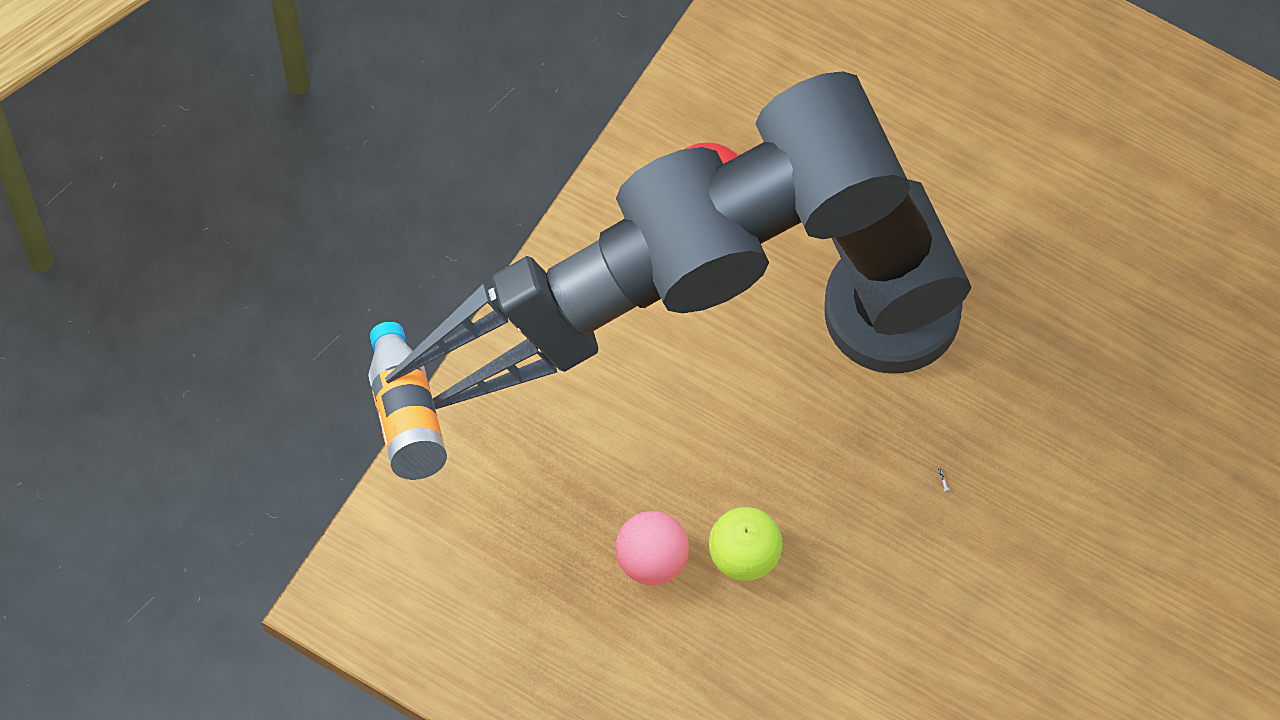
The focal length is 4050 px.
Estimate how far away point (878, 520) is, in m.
3.696
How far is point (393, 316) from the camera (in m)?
4.784
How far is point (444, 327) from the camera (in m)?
3.454
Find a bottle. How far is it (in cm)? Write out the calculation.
Location: (405, 408)
Edges: (376, 407), (430, 393)
Apparent span = √((430 − 376)² + (407 − 393)²) = 56 px
True span ≈ 4.8 cm
Depth = focal length × true span ÷ apparent span = 4050 × 4.8 ÷ 56 = 347.1 cm
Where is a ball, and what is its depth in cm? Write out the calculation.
Location: (652, 548)
Edges: (615, 548), (688, 548)
Apparent span = 688 − 615 = 73 px
True span ≈ 6.5 cm
Depth = focal length × true span ÷ apparent span = 4050 × 6.5 ÷ 73 = 360.6 cm
